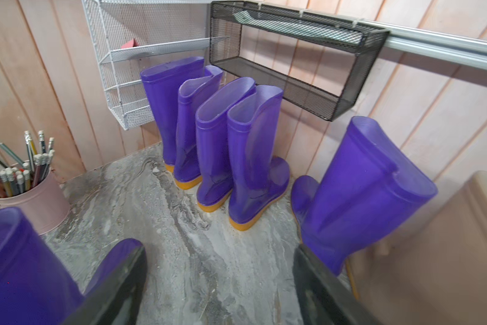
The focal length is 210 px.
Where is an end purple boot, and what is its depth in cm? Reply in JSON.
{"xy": [260, 171], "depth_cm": 40.5}
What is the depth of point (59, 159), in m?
0.557
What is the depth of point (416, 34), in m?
0.332
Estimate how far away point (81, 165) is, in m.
0.605
